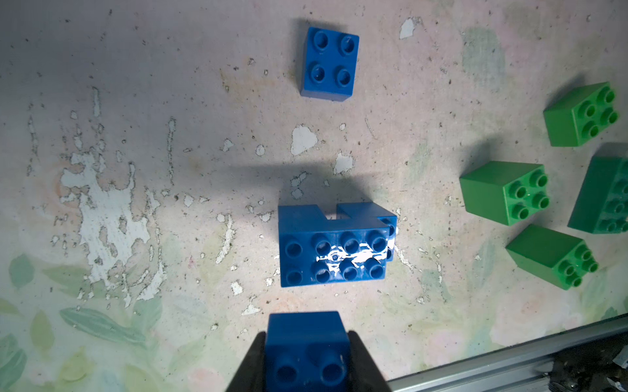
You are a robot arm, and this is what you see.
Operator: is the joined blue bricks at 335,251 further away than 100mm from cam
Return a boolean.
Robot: True
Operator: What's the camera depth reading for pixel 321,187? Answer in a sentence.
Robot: From where the picture was taken, pixel 321,187 is about 171mm away.
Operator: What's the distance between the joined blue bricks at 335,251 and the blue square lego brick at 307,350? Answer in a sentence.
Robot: The blue square lego brick at 307,350 lies at a distance from the joined blue bricks at 335,251 of about 58mm.
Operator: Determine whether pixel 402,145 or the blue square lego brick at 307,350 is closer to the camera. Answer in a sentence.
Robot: Comparing how far pixel 402,145 and the blue square lego brick at 307,350 are from the camera, the nearer is the blue square lego brick at 307,350.
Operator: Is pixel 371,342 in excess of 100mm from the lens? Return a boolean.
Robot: True
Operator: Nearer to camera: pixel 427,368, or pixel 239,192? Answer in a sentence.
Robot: In the comparison between pixel 427,368 and pixel 239,192, the closer to the camera is pixel 239,192.
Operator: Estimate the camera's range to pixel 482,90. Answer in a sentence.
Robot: Seen from the camera, pixel 482,90 lies at a depth of 167mm.
